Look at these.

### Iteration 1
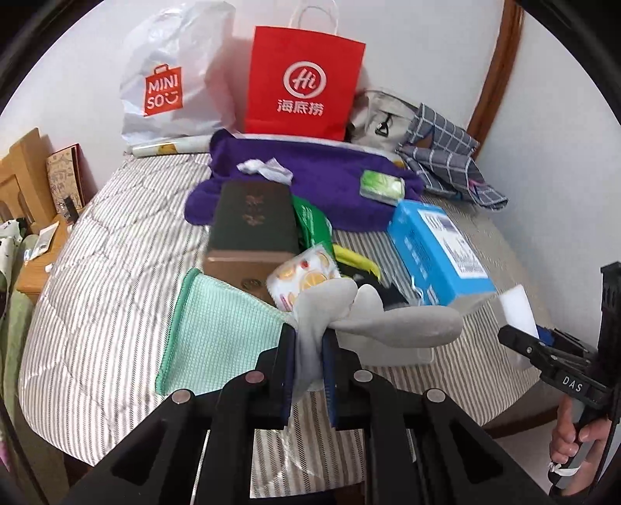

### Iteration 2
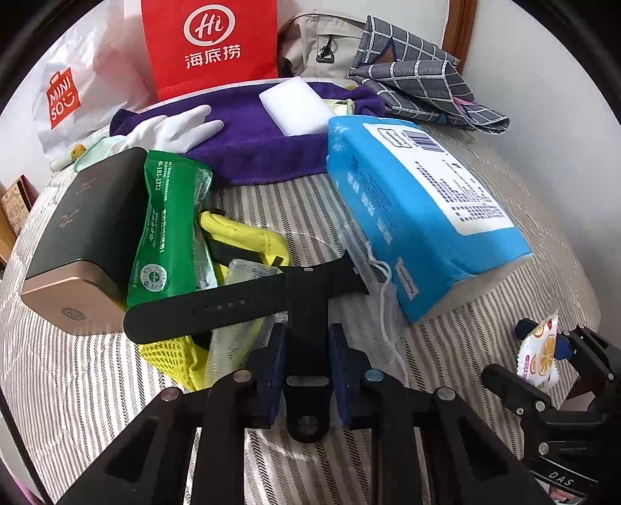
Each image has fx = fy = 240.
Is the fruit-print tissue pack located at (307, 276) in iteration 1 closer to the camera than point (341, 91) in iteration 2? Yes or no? Yes.

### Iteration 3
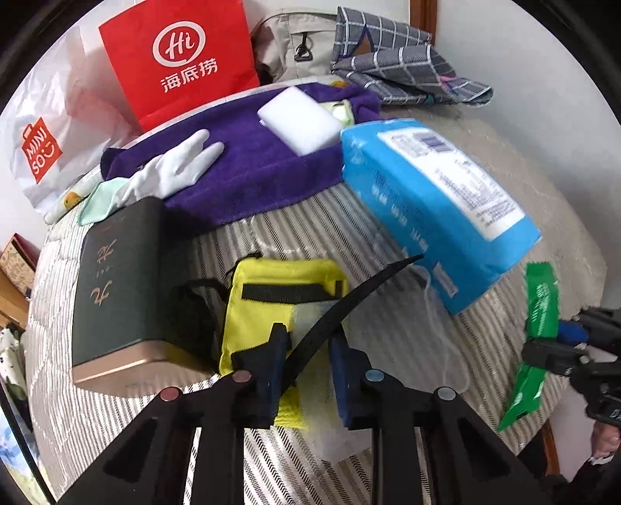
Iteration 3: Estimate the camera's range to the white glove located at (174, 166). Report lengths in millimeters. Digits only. 203
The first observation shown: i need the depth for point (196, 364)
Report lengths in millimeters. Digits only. 100
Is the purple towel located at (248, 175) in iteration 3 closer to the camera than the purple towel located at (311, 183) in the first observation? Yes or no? Yes.
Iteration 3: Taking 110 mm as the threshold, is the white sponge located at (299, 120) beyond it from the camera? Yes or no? Yes.
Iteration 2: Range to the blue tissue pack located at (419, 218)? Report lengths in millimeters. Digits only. 102
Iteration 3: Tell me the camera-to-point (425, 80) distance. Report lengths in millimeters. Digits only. 222
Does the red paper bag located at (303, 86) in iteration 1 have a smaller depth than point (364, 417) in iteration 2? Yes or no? No.
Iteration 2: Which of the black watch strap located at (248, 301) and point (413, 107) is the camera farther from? point (413, 107)
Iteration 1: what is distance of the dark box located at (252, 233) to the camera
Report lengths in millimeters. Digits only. 196
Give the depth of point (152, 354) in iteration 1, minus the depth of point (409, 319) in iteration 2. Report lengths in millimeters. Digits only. 43
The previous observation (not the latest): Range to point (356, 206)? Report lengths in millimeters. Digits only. 166
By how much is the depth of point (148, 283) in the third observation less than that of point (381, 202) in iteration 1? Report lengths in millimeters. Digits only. 276
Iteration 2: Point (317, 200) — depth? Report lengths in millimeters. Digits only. 188
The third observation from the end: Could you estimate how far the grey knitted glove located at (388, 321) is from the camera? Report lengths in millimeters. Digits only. 124
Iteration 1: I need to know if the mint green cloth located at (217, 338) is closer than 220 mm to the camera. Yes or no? Yes.
